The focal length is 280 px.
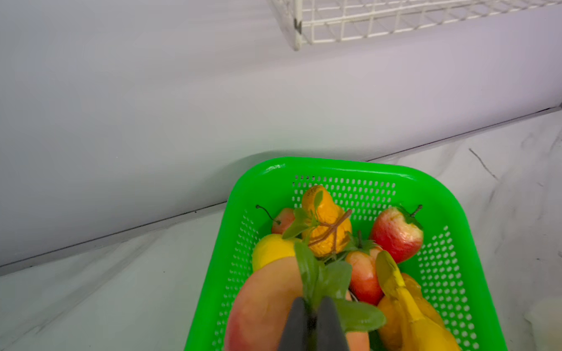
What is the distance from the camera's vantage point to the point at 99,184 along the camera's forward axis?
1.203ft

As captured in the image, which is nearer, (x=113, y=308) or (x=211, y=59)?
(x=211, y=59)

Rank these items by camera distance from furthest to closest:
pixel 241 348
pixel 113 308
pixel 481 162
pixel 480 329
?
pixel 481 162, pixel 113 308, pixel 480 329, pixel 241 348

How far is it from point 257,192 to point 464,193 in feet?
1.084

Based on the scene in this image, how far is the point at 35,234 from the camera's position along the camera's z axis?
395mm

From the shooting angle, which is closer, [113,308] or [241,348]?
[241,348]

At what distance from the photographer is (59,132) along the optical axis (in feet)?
1.006

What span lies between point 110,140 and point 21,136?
0.070m

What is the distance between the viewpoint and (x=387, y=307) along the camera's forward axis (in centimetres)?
28.5

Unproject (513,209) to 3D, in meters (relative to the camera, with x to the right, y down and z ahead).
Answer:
(0.363, 0.050, 0.400)

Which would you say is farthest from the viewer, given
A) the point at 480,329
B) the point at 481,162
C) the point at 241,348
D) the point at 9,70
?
the point at 481,162

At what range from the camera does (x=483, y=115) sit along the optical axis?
0.493 metres

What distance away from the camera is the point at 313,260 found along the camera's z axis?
111mm

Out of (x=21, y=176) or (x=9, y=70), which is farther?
(x=21, y=176)

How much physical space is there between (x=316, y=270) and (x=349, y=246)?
23.4 cm

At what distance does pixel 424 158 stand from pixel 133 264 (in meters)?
0.465

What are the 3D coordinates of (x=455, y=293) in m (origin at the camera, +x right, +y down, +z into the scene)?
(0.177, 0.111, 0.270)

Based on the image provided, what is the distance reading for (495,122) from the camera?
0.522 m

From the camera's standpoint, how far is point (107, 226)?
1.380 feet

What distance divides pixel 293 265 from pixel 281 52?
245mm

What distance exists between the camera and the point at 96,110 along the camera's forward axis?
0.299 m

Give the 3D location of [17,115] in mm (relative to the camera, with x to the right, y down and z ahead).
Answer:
(-238, -52, 286)

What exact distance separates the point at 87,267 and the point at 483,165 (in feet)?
2.000
